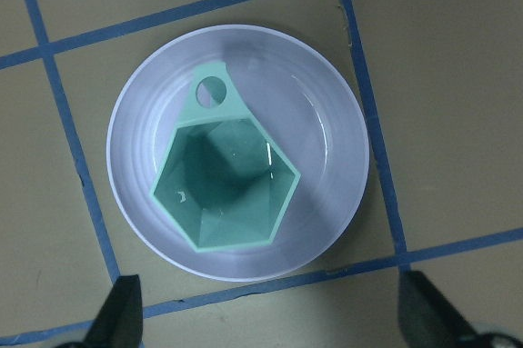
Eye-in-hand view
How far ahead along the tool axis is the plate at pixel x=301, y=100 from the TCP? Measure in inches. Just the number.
7.1
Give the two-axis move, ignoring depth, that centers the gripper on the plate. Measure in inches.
right by 1.5, up by 2.4
